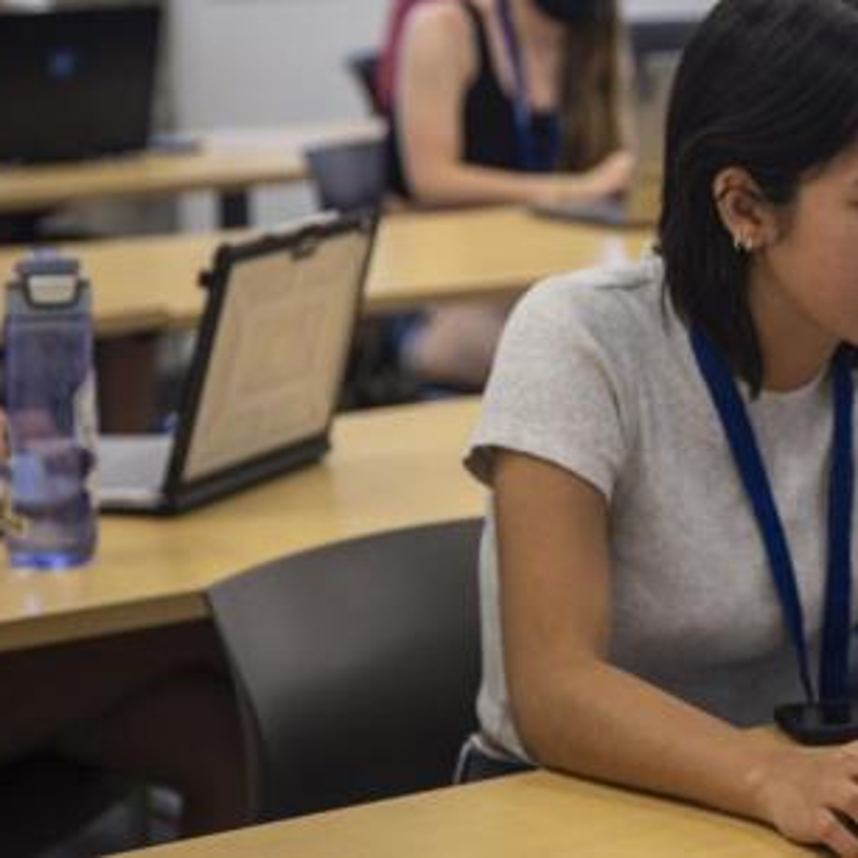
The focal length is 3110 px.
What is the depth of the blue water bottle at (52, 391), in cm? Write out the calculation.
Endpoints: (48, 253), (54, 570)
Real size ~ 30.8 cm
Apparent size = sqrt((54 - 48)**2 + (570 - 253)**2) = 317 px
Depth = focal length * real size / apparent size = 3110 * 30.8 / 317 = 302.2 cm
